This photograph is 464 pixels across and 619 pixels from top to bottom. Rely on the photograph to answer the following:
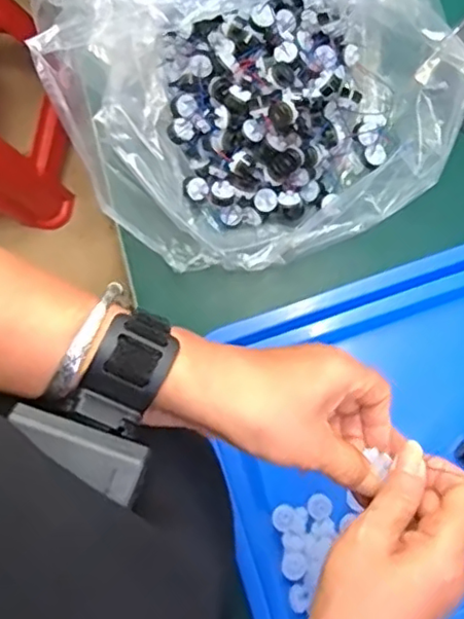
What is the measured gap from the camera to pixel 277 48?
511 mm

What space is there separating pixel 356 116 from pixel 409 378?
0.837 feet

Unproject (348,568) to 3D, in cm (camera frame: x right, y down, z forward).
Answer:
(6.0, 12.7, 32.6)

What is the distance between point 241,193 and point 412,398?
248 millimetres

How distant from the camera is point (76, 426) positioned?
0.311 m

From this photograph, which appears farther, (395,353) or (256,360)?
(395,353)

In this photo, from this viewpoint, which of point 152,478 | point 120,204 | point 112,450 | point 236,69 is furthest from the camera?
point 120,204

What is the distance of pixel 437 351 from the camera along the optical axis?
577 millimetres

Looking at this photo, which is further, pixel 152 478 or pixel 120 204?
pixel 120 204

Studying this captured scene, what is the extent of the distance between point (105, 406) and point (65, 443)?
0.023 meters

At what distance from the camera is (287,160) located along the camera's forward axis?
0.538 meters

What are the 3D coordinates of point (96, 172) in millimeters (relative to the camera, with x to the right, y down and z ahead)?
(-118, -123, 541)

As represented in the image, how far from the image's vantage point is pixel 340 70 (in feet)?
1.810

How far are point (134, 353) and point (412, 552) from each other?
0.171 m

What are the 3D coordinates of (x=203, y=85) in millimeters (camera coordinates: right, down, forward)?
(-26, -206, 543)

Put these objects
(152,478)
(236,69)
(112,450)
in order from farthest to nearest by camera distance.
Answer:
1. (236,69)
2. (152,478)
3. (112,450)

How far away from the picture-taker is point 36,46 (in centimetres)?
47.2

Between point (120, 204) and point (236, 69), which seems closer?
point (236, 69)

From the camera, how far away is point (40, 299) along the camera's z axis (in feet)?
0.980

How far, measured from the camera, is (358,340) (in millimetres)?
569

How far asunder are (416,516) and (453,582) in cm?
3.9

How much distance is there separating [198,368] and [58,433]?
0.229 feet

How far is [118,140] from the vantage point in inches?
20.98
